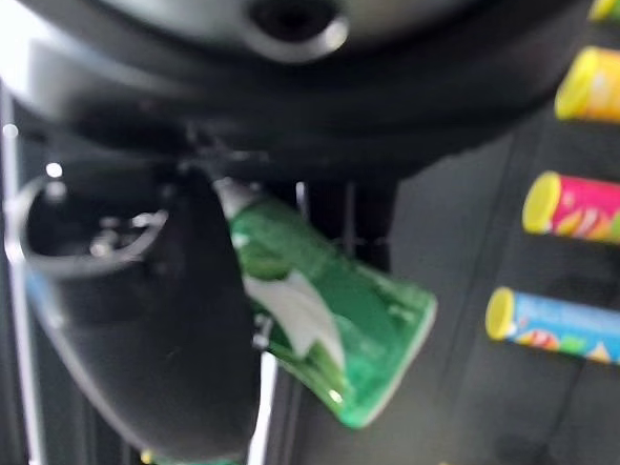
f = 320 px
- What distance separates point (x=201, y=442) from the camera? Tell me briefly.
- The depth at point (x=201, y=442) is 72 millimetres.
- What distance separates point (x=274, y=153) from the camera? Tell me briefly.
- The depth at point (x=274, y=153) is 63 millimetres.
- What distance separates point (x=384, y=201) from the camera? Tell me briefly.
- The depth at point (x=384, y=201) is 126 millimetres.
